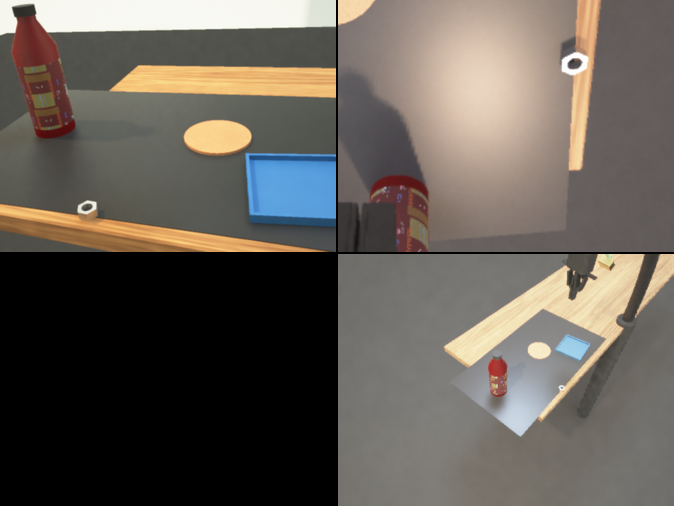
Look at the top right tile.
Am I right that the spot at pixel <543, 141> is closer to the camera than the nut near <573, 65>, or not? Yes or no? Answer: No.
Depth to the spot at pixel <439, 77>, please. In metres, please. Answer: 0.421
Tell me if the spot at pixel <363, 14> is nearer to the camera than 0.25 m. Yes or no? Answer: No.
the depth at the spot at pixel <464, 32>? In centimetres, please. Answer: 39.4
